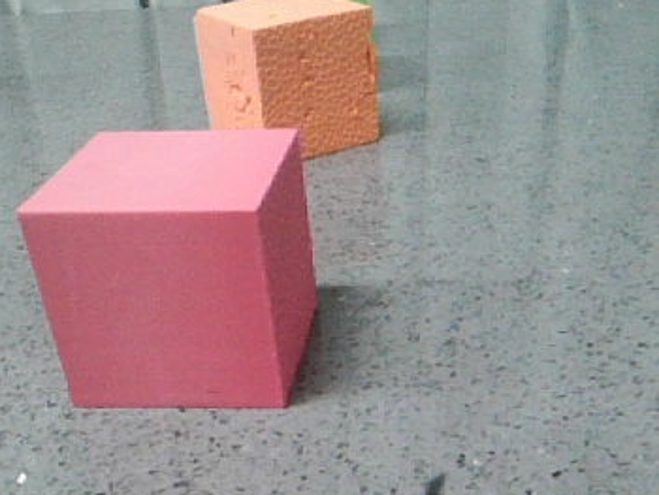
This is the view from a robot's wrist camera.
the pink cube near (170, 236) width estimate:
0.081 m.
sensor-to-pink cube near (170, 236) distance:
0.233 m.
